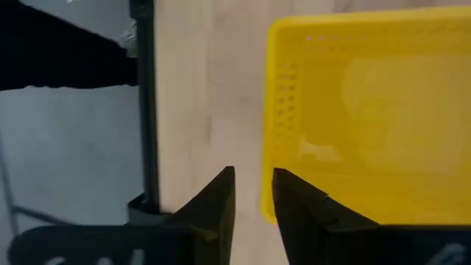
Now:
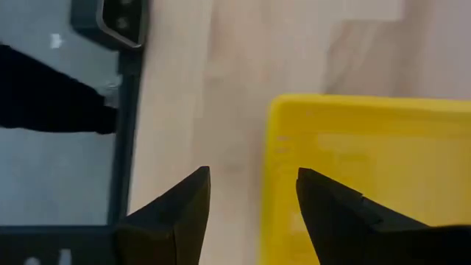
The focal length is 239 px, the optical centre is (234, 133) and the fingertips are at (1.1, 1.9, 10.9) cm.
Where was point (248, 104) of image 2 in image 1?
[257, 36]
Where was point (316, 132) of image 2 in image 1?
[318, 57]
